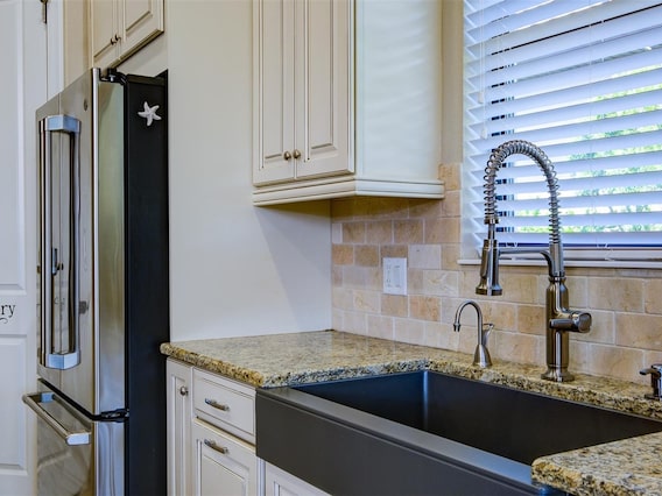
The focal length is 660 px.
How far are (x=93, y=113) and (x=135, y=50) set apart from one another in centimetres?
48

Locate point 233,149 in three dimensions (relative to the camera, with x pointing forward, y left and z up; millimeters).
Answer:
(2174, 319, 322)

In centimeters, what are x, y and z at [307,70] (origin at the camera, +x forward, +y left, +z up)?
(192, 7, 51)

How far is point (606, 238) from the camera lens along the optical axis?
151cm

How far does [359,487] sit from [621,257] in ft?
2.50

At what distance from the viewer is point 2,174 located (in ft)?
9.50

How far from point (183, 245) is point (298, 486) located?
0.94 m

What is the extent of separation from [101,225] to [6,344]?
1221mm

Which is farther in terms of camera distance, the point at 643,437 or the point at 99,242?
the point at 99,242

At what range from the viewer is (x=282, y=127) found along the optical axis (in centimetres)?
204

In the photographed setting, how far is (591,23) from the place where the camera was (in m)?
1.54

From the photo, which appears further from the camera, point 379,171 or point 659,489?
point 379,171

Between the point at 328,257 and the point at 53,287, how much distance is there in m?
0.94

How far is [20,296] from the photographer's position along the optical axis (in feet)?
9.39

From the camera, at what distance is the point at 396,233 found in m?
2.12

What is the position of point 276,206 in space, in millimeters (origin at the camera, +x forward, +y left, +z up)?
(2257, 184, 141)

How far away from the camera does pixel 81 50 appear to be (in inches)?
116

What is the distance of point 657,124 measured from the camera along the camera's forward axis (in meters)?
1.41

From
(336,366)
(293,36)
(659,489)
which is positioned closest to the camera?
(659,489)

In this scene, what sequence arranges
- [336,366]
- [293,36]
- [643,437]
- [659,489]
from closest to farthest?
[659,489] → [643,437] → [336,366] → [293,36]

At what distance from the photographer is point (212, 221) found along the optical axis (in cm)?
214

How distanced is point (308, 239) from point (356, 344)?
48cm
